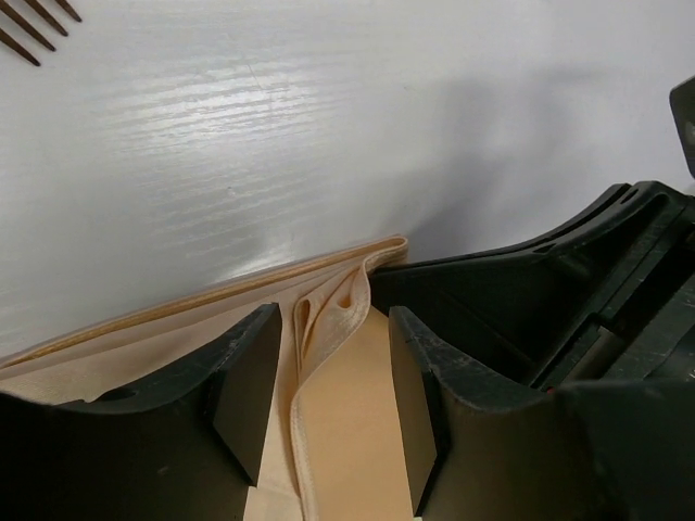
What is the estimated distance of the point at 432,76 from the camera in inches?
8.09

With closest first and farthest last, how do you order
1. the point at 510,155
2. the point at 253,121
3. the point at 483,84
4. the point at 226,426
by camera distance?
the point at 226,426
the point at 253,121
the point at 483,84
the point at 510,155

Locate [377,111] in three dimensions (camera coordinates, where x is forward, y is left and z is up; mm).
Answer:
(192, -12, 70)

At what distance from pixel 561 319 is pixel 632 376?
0.029 metres

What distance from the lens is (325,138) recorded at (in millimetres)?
180

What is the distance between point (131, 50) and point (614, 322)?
0.604 ft

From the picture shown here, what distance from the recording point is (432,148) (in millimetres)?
218

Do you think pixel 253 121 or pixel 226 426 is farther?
pixel 253 121

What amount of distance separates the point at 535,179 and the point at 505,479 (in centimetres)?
26.3

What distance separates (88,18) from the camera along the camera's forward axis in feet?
0.410

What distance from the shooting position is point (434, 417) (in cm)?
7.3

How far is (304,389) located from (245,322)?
9.1 centimetres

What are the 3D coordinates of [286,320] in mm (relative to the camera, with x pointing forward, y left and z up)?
(192, 29, -24)

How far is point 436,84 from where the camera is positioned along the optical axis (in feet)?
0.682

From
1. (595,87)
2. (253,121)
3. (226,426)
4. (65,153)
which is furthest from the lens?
(595,87)

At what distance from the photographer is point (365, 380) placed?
0.748 ft

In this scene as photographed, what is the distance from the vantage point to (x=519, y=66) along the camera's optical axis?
0.788 ft

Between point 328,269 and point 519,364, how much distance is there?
0.091 metres

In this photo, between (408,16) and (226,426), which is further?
(408,16)

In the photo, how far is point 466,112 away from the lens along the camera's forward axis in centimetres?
22.5

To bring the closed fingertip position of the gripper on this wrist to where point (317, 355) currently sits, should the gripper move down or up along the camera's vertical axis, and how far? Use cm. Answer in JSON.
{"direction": "down", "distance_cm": 2.5}

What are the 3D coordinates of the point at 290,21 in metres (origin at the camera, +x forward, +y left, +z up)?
(0.159, 0.023, 0.093)

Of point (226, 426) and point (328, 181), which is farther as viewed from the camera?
point (328, 181)

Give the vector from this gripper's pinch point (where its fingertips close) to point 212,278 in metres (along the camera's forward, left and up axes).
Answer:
(0.018, 0.049, 0.012)

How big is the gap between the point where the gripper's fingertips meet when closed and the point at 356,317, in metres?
0.045

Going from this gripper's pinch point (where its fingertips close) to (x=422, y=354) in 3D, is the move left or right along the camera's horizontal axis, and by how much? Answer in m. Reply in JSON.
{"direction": "right", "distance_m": 0.022}

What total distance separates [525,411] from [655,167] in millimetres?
439
